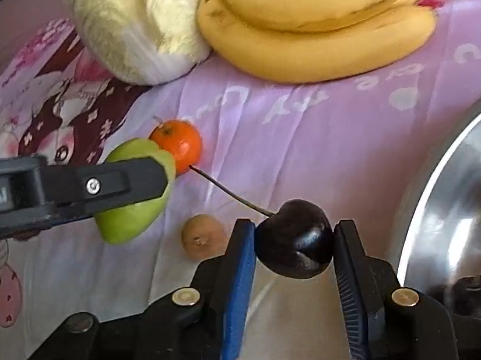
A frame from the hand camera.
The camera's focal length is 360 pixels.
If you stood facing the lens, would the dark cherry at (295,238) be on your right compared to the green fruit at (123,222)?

no

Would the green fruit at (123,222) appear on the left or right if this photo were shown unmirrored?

left

